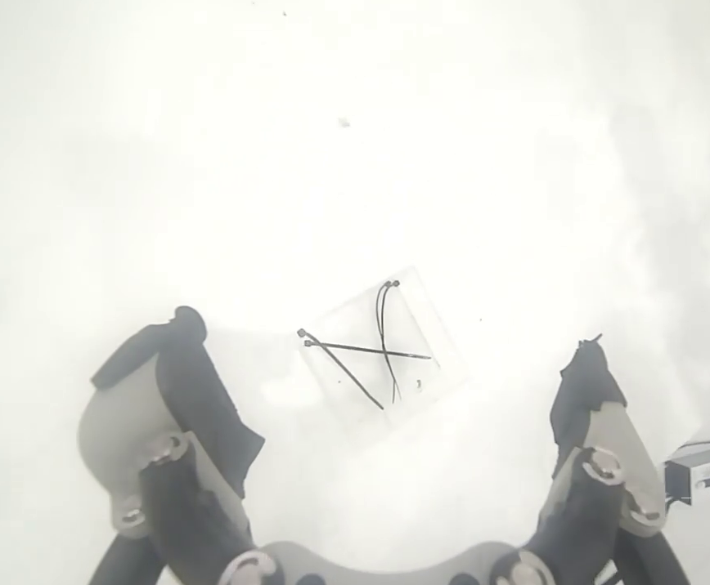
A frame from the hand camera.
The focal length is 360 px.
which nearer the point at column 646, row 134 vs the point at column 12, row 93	The point at column 12, row 93.
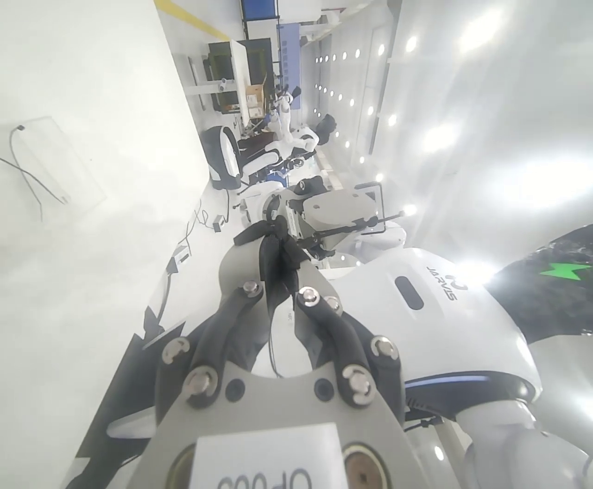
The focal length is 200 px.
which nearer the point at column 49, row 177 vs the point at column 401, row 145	The point at column 49, row 177.
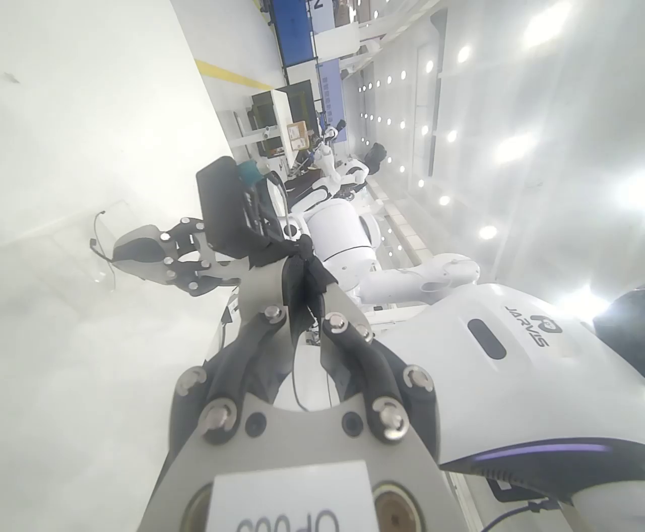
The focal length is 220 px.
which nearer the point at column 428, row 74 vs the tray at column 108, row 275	The tray at column 108, row 275.
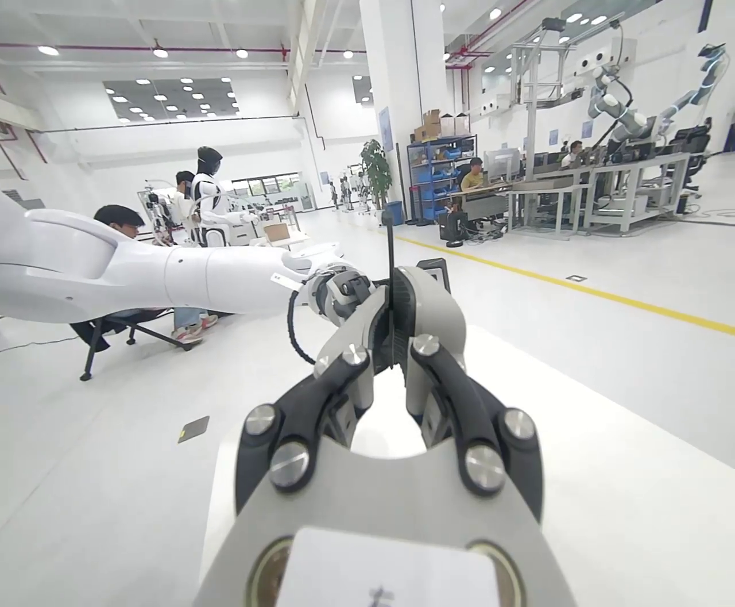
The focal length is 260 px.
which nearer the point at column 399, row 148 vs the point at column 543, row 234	The point at column 543, row 234.
